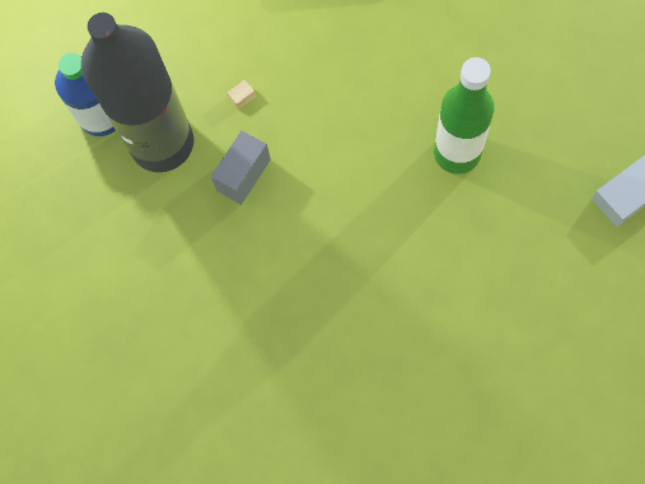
How much distance separates the camera from pixel (89, 120)? (in metres) Return JSON.
Answer:
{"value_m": 1.3}
Estimate the distance between the camera and the block seen at (643, 181). (in metres) Return JSON.
Answer:
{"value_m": 1.2}
Estimate, in the real 3D scene, the distance from the block seen at (643, 181) to the bottle seen at (136, 93). (in metres) Return JSON.
Answer:
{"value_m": 0.6}
